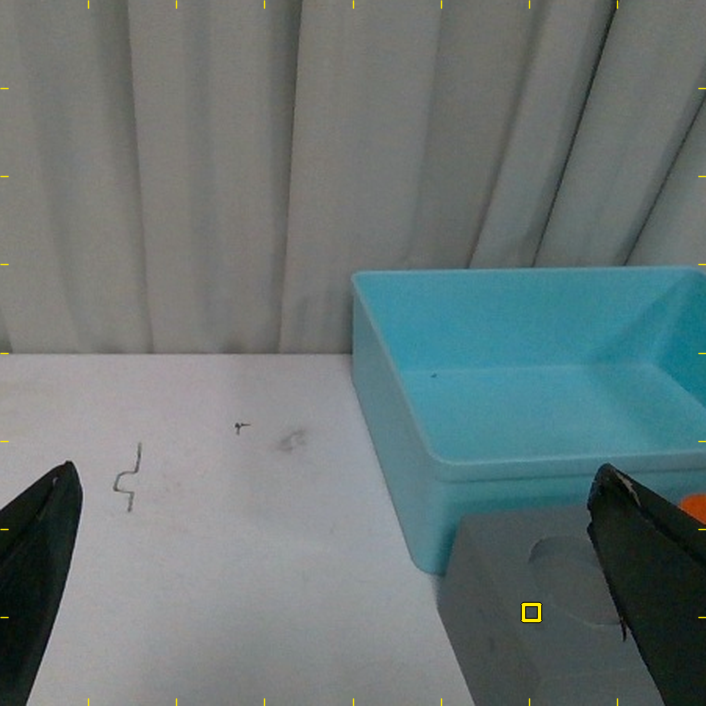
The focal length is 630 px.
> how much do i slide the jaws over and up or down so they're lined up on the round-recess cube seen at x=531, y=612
110 mm to the right, then 174 mm down
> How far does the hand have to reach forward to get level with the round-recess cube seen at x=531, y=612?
101 mm
